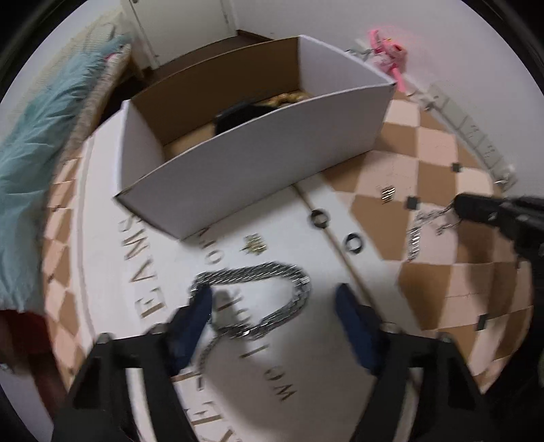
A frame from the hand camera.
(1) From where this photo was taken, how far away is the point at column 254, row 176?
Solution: About 12.7 centimeters from the camera.
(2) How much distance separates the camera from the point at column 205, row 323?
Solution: Somewhere near 10.1 centimeters.
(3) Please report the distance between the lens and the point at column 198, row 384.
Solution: Around 10.6 centimeters.
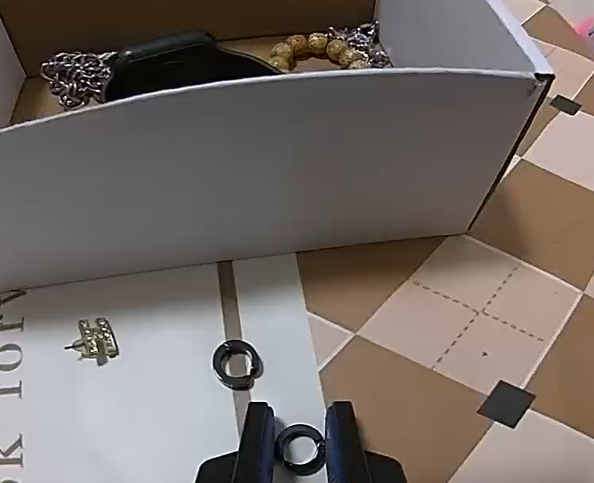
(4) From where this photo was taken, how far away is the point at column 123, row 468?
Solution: About 11.8 centimeters from the camera.
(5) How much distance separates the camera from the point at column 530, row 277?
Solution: Somewhere near 15.1 centimeters.
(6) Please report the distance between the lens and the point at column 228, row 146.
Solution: Around 10.6 centimeters.
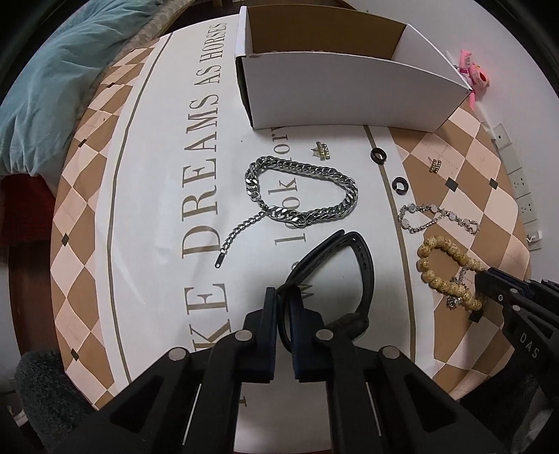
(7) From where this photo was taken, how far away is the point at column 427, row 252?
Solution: About 13.1 centimeters from the camera.
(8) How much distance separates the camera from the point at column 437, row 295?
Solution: Somewhere near 12.8 centimeters.
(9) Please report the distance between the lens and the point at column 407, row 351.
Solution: Around 12.0 centimeters.
